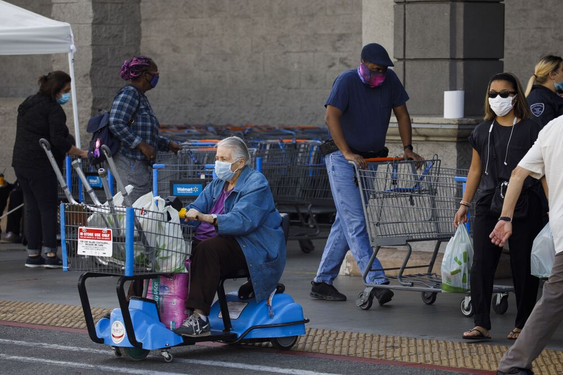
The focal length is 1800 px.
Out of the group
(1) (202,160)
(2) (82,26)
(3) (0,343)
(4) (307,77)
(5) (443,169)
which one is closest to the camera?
(3) (0,343)

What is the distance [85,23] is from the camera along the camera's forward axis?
2362 centimetres

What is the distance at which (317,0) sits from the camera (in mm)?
31580

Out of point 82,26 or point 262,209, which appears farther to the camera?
point 82,26

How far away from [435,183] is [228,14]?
794 inches

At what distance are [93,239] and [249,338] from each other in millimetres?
1381

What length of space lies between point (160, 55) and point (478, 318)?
75.8 feet

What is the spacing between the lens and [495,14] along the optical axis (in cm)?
1691

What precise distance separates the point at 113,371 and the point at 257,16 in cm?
2252

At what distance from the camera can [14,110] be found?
28452 mm

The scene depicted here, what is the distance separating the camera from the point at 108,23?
2377 cm

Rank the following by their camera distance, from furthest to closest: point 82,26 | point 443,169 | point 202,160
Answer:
point 82,26 > point 202,160 > point 443,169

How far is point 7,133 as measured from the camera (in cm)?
2859

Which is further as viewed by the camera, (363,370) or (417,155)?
(417,155)

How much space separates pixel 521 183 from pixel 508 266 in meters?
6.83

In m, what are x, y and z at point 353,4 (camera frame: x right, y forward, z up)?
(1.23, 30.95, 3.14)

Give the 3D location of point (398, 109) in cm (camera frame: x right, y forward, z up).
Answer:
(98, 1503, 65)

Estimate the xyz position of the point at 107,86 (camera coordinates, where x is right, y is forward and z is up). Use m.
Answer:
(-2.32, 23.98, 1.35)

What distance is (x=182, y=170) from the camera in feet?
58.1

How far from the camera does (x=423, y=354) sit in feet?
37.1

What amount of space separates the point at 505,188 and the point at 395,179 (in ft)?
7.51

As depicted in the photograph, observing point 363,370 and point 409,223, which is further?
point 409,223

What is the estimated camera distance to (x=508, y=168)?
37.9 feet
